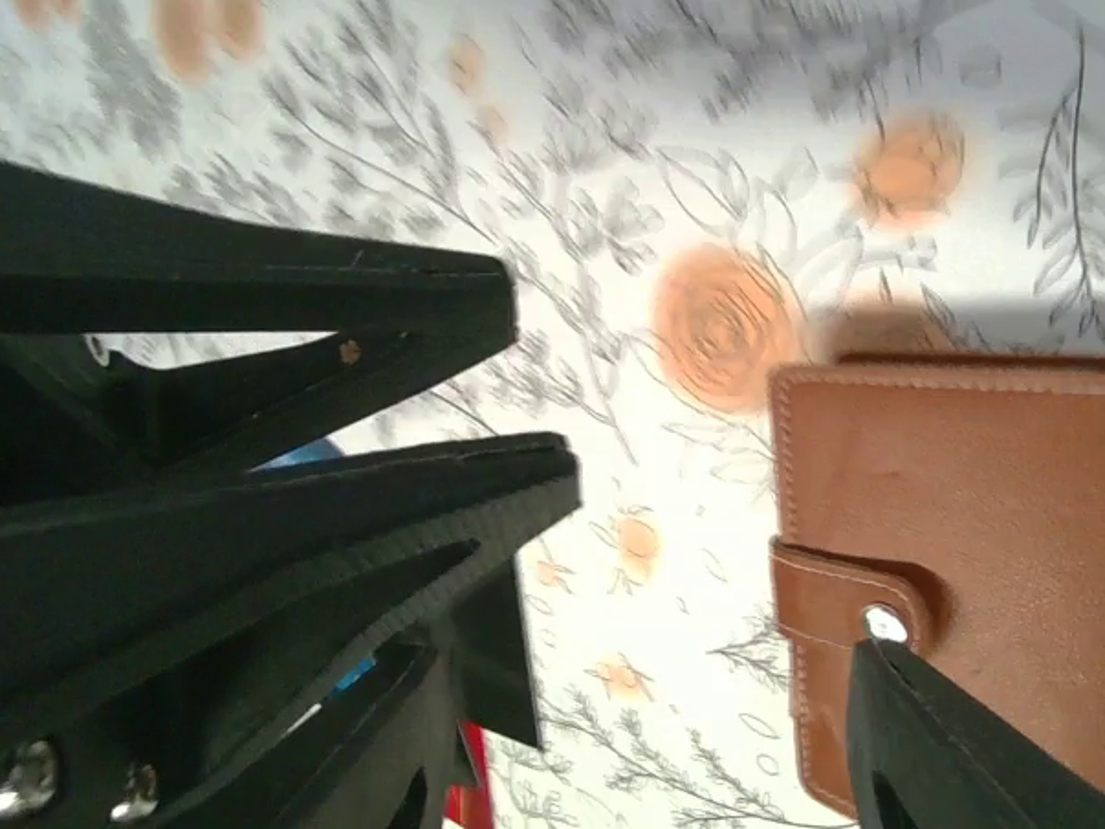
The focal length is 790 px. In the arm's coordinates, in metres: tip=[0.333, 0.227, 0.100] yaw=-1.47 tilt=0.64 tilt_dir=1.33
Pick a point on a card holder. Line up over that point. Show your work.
Card holder: pixel (1003, 486)
Where the gripper would land: (886, 496)
Error right in the picture ≈ 0.022 m
Error up in the picture ≈ 0.006 m
Picture right, in the arm's axes = (cos(yaw), sin(yaw)) = (cos(-1.47), sin(-1.47)) = (0.101, -0.995)
Picture up, in the arm's axes = (-sin(yaw), cos(yaw)) = (0.995, 0.101)
Move = error right · picture right + error up · picture up = 0.022 · (0.101, -0.995) + 0.006 · (0.995, 0.101) = (0.008, -0.021) m
Goal = tip + move = (0.333, 0.227) + (0.008, -0.021) = (0.341, 0.206) m
Distance to move = √(0.008² + (-0.021)²) = 0.022 m
Lined up before the move (within 0.02 m)? 0.022 ≥ 0.02, so no
